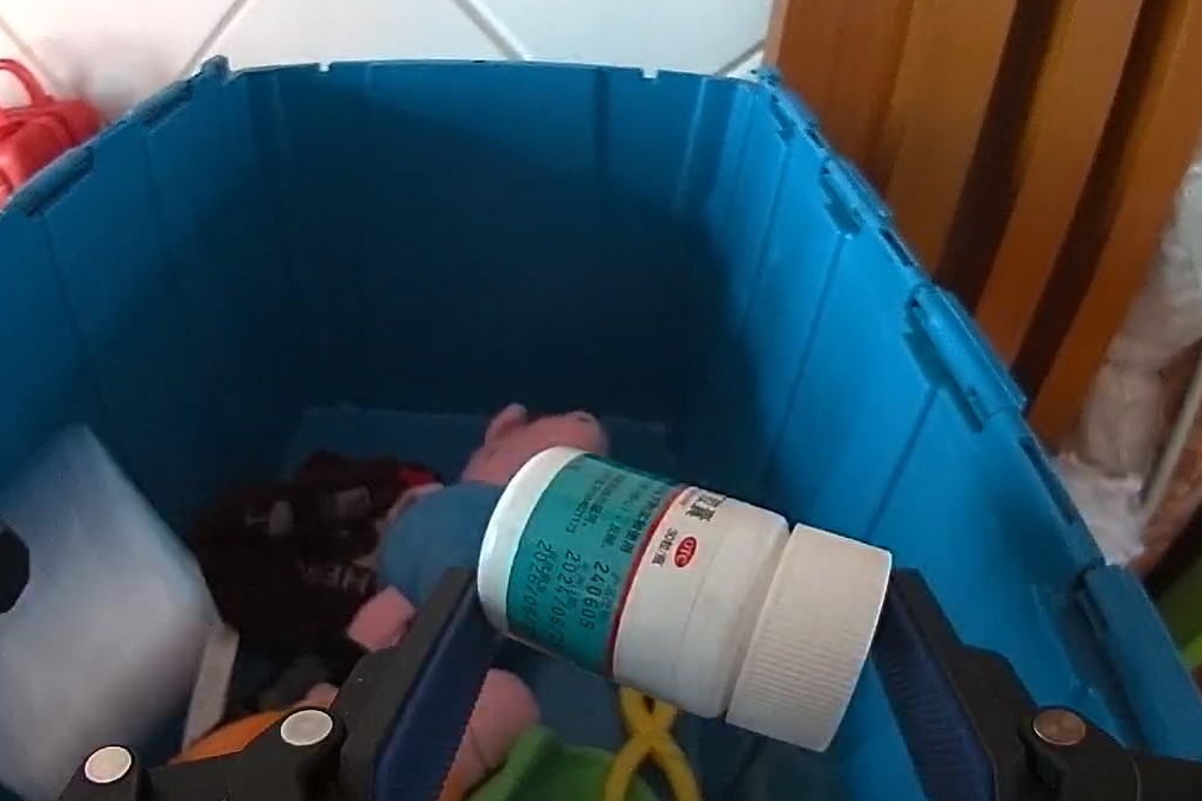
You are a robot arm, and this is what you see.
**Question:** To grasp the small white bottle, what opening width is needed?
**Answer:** Looks like 31 mm.

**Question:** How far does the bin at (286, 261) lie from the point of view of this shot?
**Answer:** 496 mm or so.

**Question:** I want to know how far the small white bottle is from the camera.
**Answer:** Somewhere near 97 mm.

